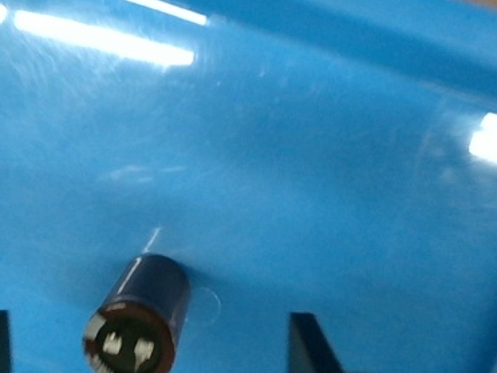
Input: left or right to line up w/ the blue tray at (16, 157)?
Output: Left
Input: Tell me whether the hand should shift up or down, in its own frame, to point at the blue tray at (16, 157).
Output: Up
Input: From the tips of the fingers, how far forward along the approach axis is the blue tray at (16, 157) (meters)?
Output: Approximately 0.050 m
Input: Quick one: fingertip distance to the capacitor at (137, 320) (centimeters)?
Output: Approximately 1.1 cm
